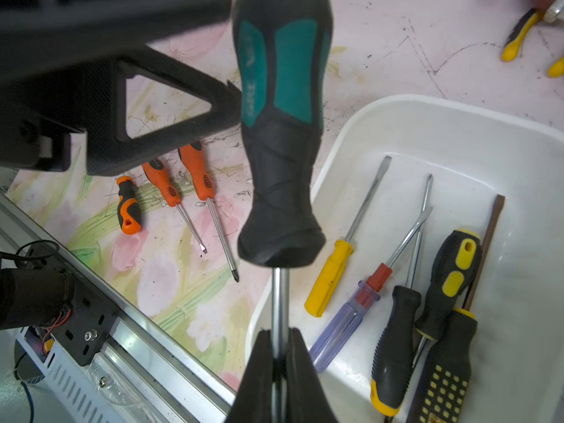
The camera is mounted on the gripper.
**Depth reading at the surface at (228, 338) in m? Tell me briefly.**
0.249 meters, roughly.

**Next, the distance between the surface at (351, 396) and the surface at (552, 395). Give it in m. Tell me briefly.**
Around 0.126 meters.

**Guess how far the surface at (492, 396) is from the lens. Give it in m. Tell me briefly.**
0.161 meters from the camera.

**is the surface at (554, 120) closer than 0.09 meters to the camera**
No

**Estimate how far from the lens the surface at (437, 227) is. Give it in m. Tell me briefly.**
0.217 meters.

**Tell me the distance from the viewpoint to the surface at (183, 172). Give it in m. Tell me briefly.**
Somewhere near 0.316 meters.

